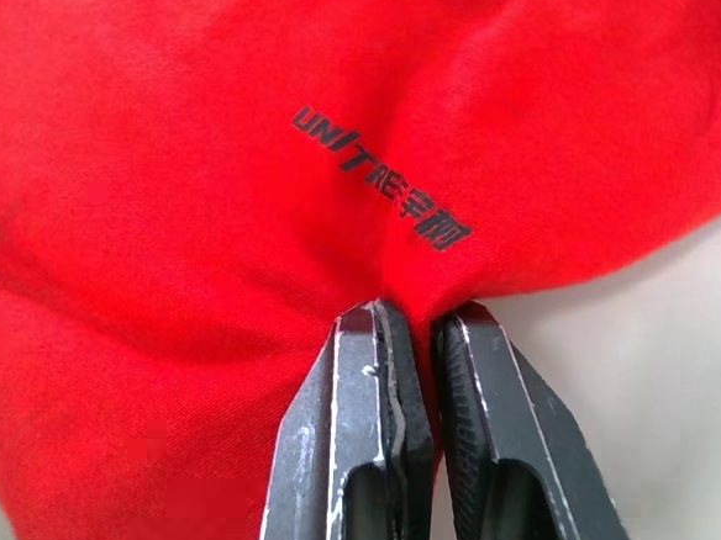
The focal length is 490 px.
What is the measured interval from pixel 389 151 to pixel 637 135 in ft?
0.177

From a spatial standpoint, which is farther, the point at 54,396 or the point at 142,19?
the point at 142,19

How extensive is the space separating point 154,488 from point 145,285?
42 mm

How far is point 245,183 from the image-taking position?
4.51 inches

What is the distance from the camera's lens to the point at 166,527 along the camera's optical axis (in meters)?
0.092

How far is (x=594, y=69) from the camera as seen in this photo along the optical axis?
4.26 inches

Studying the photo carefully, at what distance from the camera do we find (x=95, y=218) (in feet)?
0.381

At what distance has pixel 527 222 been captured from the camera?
9.4 centimetres

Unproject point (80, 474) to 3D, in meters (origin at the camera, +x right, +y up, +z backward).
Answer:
(-0.054, -0.039, -0.094)

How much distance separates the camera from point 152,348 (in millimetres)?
104

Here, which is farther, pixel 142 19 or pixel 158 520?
pixel 142 19

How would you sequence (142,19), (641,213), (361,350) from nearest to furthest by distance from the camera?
(361,350) → (641,213) → (142,19)

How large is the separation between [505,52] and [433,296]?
0.212ft

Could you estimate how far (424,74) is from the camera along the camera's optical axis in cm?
11.3

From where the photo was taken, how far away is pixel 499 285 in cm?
9.2

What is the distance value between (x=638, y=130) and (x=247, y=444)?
10.4cm

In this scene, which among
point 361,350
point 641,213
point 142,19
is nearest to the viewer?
point 361,350

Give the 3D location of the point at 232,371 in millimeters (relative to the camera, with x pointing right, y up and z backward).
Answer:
(-26, -21, -99)

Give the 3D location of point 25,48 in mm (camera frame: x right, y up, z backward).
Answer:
(-100, 66, -142)

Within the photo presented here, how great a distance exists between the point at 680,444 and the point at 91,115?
0.159 m

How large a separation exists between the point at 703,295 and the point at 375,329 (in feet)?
0.259

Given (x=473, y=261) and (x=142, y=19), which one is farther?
(x=142, y=19)

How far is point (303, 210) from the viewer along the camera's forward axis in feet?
0.361
